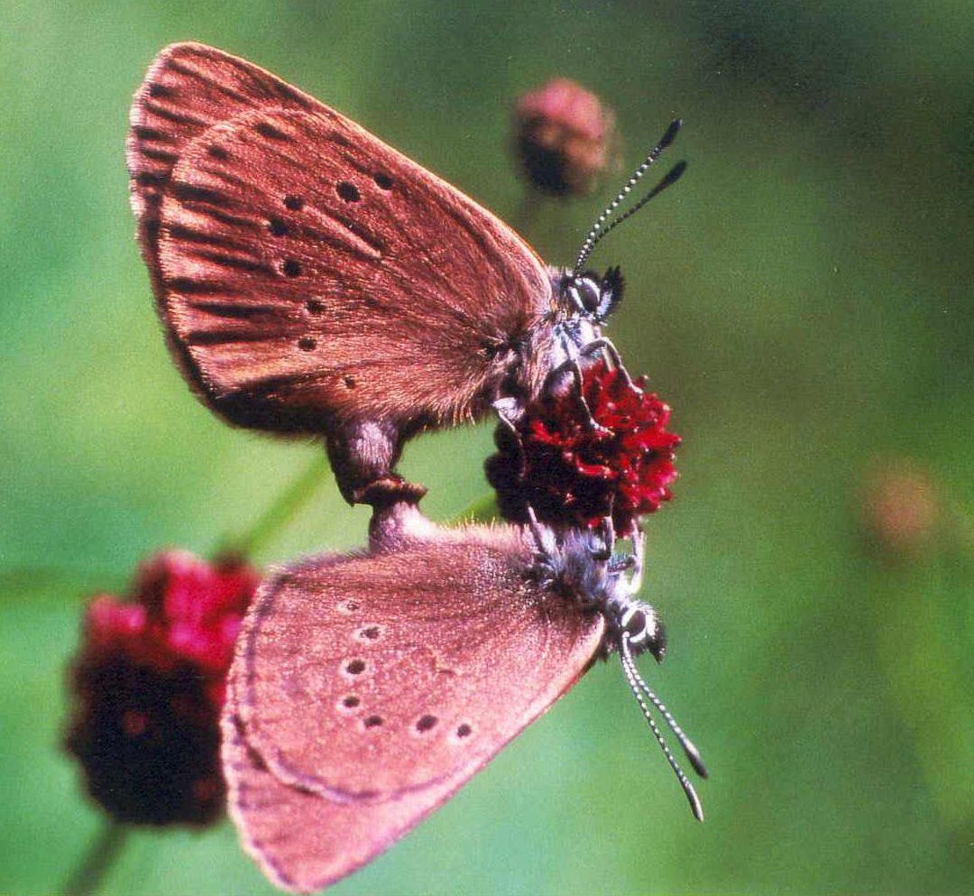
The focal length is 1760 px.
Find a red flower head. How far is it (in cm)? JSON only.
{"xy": [159, 689], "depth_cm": 7.3}
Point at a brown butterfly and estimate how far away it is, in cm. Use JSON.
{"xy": [338, 269], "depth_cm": 6.9}
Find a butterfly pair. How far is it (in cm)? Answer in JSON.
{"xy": [373, 372], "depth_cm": 7.0}
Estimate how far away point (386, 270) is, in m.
0.069
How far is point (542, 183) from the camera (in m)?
0.084
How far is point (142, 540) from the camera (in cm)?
8.4
